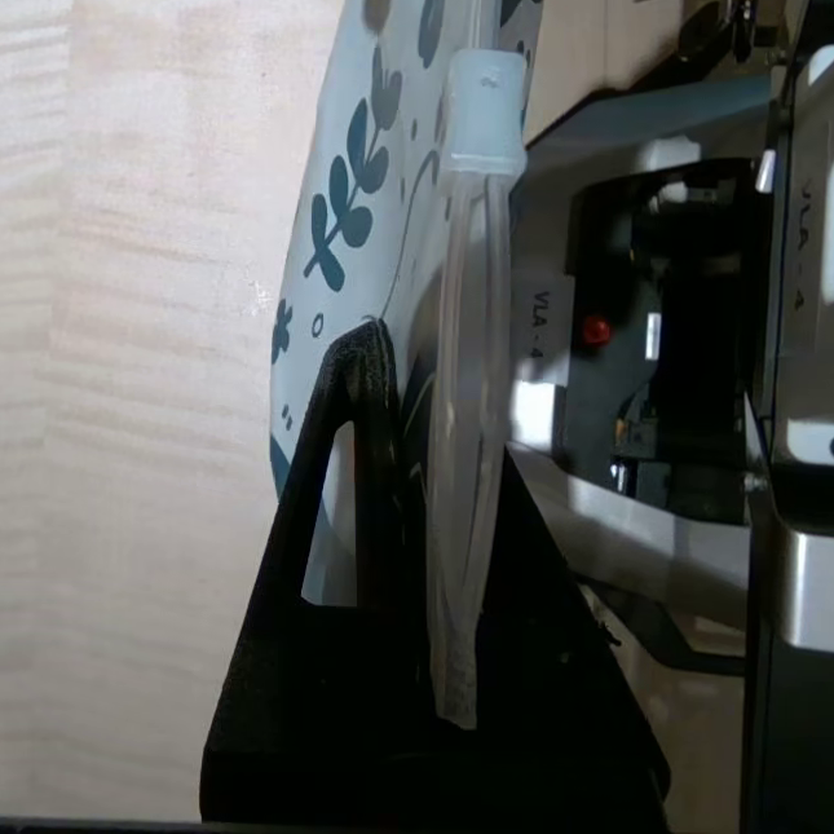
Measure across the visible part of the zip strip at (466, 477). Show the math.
Physical size ≈ 5.8 cm
Edges: (453, 722), (490, 50)
Apparent size = √((490 − 453)² + (722 − 50)²) = 673 px
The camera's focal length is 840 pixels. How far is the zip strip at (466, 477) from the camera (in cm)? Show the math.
Distance = focal length × physical size / apparent size = 840 × 5.8 / 673 = 7.2 cm
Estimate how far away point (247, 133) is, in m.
0.292
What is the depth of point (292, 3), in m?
0.292
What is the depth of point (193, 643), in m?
0.285
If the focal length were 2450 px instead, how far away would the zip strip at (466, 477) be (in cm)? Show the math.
Distance = focal length × physical size / apparent size = 2450 × 5.8 / 673 = 21.1 cm
